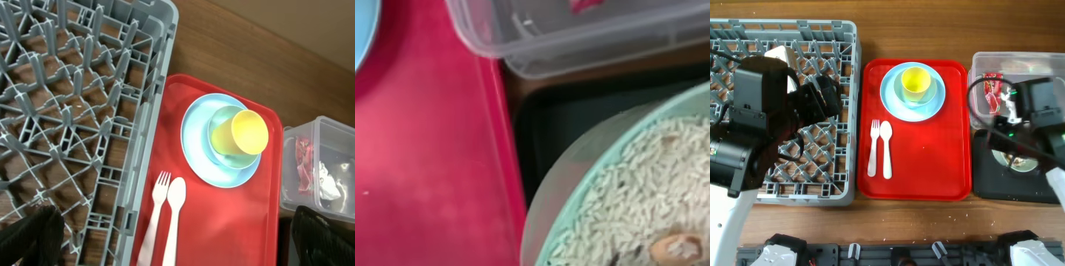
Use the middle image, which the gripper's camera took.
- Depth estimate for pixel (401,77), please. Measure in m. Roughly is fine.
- 0.28m.
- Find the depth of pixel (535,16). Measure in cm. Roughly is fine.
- 27cm.
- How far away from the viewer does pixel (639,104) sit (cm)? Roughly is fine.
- 27cm.
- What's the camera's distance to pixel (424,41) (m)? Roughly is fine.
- 0.28m.
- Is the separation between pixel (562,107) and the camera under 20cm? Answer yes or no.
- No.
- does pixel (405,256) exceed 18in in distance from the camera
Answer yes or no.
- No.
